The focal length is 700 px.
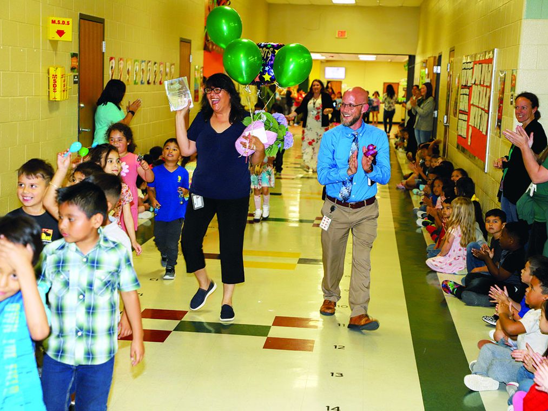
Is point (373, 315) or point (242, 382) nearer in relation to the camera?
point (242, 382)

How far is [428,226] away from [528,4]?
2769mm

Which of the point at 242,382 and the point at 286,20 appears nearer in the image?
the point at 242,382

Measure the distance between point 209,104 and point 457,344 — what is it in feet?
7.48

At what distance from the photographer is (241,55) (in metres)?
5.03

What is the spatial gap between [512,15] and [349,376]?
14.1 feet

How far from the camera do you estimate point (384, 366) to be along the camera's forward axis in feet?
13.7

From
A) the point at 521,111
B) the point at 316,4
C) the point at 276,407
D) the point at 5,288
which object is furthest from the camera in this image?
the point at 316,4

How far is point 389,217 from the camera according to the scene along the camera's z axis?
30.1 ft

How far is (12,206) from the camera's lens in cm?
627

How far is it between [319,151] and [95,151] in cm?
150

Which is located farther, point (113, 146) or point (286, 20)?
point (286, 20)

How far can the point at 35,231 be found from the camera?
2141mm

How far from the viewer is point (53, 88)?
684 centimetres

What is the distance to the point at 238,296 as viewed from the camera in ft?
17.9

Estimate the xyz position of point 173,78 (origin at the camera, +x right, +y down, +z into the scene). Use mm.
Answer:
(-1674, -2119, 11603)

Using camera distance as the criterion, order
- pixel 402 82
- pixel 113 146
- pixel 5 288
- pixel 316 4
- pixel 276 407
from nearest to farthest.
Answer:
1. pixel 5 288
2. pixel 276 407
3. pixel 113 146
4. pixel 316 4
5. pixel 402 82

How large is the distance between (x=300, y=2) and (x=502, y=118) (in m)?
13.7

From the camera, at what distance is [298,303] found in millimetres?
5344

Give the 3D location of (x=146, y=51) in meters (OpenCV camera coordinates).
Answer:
(-1.81, -2.19, 9.91)

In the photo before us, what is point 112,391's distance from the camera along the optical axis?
367cm

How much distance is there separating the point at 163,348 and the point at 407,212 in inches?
232

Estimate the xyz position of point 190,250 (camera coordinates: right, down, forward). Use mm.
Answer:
(-570, 309, 4775)
